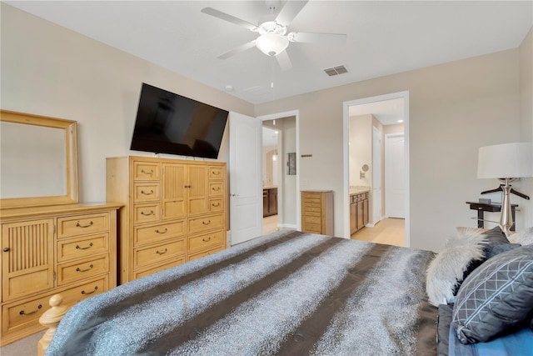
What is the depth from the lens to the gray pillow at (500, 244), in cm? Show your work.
Opposite edges: (485, 259), (520, 245)
Physical size across the line of sight ≈ 18.8 cm
Apparent size = √((520 − 485)² + (259 − 245)²) = 38 px
Focal length ≈ 240 px
Distance from the camera = focal length × physical size / apparent size = 240 × 18.8 / 38 = 118.7 cm
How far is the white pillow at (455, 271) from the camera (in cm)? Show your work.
Opposite edges: (481, 229), (428, 301)
Physical size across the line of sight ≈ 40.1 cm
Apparent size = √((481 − 428)² + (301 − 229)²) = 89 px
Distance from the camera = focal length × physical size / apparent size = 240 × 40.1 / 89 = 108.1 cm
